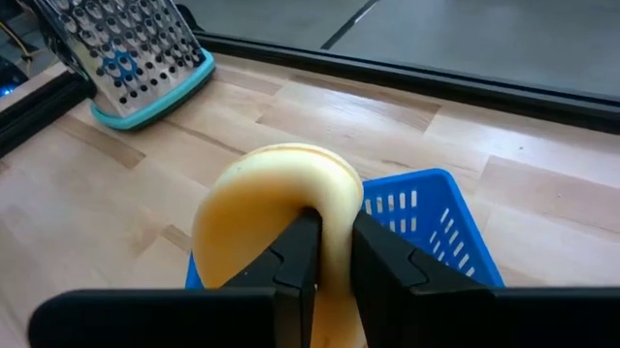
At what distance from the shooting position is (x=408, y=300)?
0.056m

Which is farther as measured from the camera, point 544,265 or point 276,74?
point 276,74

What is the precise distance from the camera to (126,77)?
1.092 feet

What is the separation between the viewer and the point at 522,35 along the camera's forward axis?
5.435ft

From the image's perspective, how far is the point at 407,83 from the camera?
0.322 meters

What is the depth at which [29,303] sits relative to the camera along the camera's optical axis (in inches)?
9.74

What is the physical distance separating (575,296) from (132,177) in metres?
0.353

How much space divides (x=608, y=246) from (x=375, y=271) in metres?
0.214

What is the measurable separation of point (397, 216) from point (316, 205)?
4.27 inches

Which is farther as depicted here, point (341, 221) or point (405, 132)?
point (405, 132)

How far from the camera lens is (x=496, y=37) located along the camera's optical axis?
5.534ft

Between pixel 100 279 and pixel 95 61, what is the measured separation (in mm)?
212

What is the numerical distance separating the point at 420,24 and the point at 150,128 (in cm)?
196.3

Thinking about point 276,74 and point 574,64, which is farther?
point 574,64

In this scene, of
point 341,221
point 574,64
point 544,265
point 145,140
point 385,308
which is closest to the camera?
point 385,308

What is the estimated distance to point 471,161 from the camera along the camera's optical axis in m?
0.255

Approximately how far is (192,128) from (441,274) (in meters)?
0.335

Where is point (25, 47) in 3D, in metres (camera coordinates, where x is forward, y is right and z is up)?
(2.976, -2.722, 1.208)

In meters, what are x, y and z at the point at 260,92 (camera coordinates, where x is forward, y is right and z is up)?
(0.367, -0.058, 0.095)

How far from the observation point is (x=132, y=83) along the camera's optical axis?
0.337 meters

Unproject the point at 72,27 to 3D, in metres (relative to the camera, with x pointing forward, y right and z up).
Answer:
(0.289, -0.221, 0.136)

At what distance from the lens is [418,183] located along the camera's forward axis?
18.0 centimetres

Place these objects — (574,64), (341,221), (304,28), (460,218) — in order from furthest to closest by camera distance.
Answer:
(304,28), (574,64), (460,218), (341,221)
